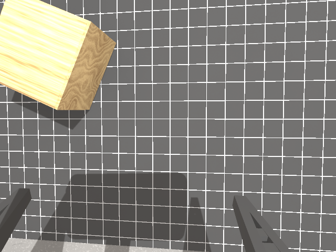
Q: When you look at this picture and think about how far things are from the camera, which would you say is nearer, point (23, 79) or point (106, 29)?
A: point (23, 79)
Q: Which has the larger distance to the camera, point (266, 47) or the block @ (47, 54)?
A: point (266, 47)
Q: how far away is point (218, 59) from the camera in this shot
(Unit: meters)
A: about 0.183 meters
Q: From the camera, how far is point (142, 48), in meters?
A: about 0.187 meters
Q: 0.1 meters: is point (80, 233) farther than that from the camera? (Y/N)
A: Y
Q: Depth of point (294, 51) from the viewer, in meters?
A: about 0.179 meters
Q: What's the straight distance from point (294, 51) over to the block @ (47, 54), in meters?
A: about 0.145 meters
